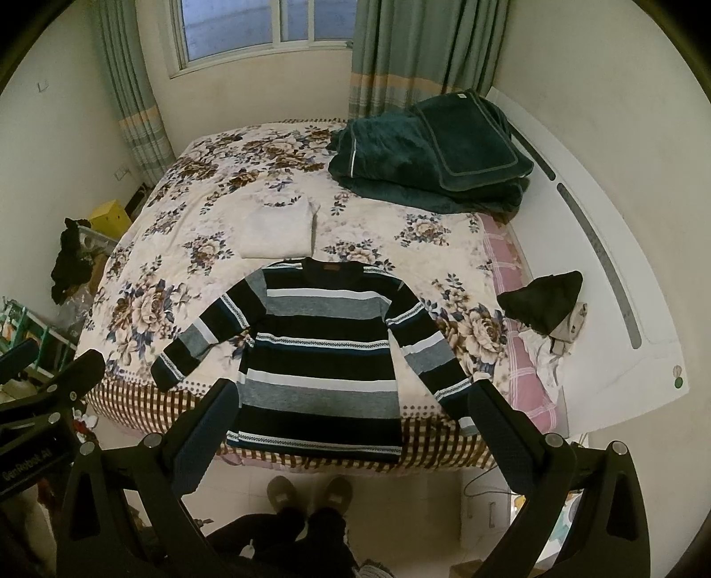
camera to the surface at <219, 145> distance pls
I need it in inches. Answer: 45.7 in
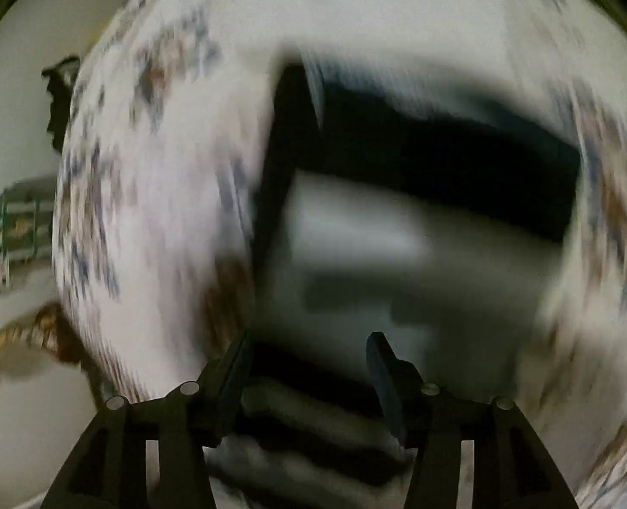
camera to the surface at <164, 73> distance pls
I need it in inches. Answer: 8.0 in
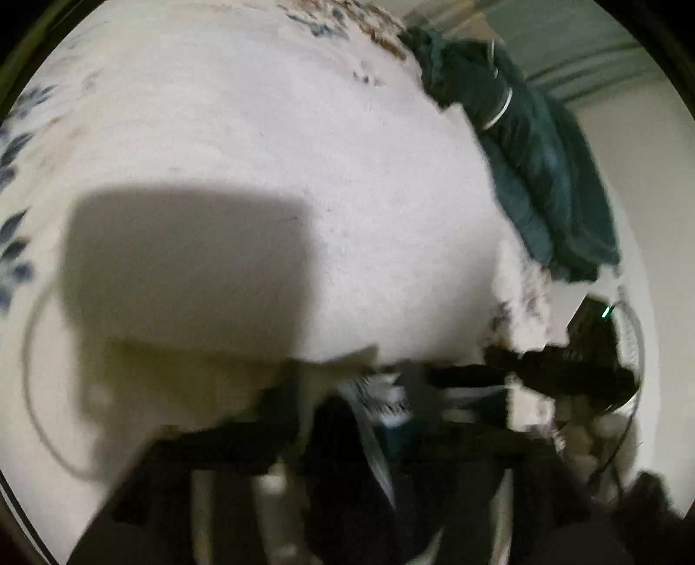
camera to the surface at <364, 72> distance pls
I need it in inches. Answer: 8.6 in
